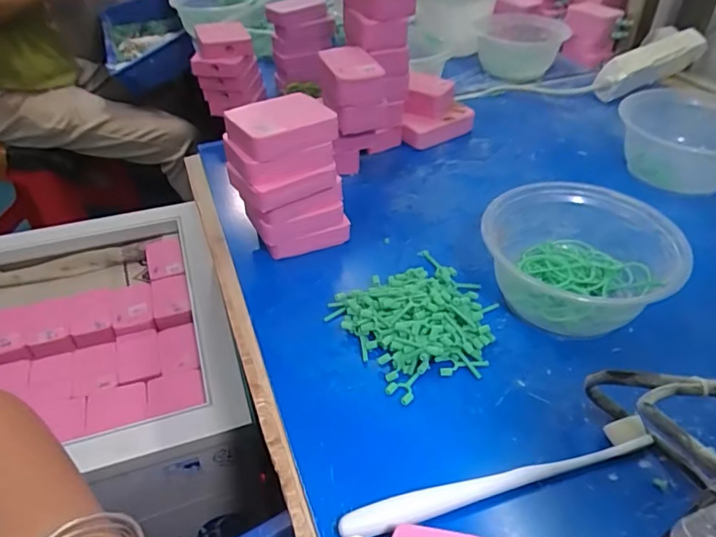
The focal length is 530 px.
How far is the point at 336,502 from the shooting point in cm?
28.3

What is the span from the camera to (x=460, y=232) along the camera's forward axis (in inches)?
18.46

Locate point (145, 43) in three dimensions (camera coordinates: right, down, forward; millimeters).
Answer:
(-470, -497, 1164)

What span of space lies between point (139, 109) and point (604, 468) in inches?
45.73

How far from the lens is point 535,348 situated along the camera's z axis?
0.368 m

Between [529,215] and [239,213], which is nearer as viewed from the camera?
[529,215]

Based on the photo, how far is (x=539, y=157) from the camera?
57.4 cm

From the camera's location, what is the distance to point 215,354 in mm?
589

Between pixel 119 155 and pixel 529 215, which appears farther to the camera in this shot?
pixel 119 155

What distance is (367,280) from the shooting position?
1.361ft

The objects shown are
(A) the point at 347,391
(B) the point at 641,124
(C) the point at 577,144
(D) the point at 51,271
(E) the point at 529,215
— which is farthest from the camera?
(D) the point at 51,271

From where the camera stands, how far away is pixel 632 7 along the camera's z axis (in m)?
0.726

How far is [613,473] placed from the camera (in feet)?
0.973

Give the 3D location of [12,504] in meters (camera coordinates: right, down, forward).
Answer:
(-0.149, 0.102, 0.226)

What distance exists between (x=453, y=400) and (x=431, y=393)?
0.048ft

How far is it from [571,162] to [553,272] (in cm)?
25.0

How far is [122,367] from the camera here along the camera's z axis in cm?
58.0

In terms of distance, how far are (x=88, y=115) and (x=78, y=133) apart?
1.91 inches

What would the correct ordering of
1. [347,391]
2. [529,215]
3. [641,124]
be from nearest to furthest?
[347,391], [529,215], [641,124]

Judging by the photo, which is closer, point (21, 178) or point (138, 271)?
point (138, 271)

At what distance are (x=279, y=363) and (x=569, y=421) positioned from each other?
190 mm

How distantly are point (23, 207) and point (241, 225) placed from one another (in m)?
1.122

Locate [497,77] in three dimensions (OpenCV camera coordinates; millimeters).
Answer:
(199, -274, 753)
